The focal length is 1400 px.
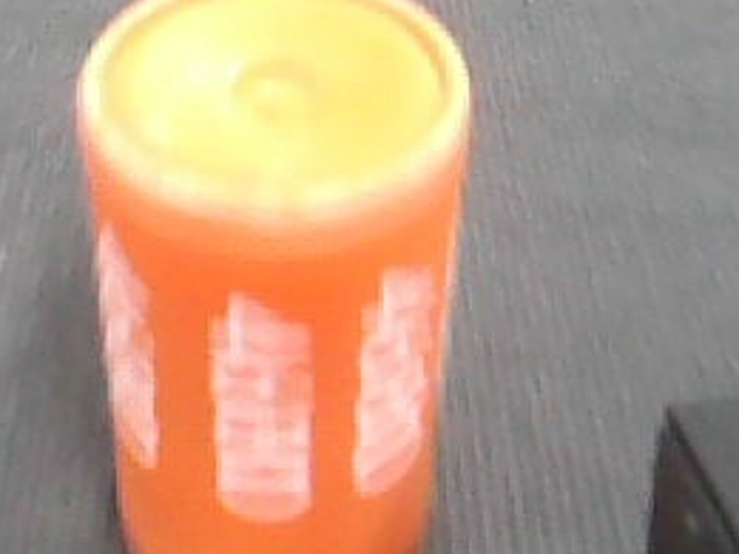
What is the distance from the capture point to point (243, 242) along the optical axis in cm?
14.4

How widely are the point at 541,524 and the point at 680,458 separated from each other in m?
0.100

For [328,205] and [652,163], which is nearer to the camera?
[328,205]

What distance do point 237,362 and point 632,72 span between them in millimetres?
154

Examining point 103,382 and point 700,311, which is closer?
point 103,382

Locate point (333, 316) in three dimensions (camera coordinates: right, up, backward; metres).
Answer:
(-0.004, -0.004, -0.153)

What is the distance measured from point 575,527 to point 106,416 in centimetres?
7.0

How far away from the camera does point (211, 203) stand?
14.3cm

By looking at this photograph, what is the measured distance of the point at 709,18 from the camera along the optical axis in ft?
0.986

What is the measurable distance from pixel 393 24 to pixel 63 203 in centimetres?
10.0

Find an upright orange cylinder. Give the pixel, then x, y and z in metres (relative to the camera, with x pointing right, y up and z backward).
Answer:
(271, 294), at (-0.010, -0.002, -0.148)

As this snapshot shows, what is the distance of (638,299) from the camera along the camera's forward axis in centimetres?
24.2

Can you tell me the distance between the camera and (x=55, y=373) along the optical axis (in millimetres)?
219

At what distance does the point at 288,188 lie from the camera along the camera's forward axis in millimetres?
144

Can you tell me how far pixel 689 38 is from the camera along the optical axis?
29.5 cm

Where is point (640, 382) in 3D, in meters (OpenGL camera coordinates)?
(0.042, -0.016, -0.231)

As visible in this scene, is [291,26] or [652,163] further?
[652,163]

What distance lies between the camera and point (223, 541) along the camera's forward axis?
179 millimetres
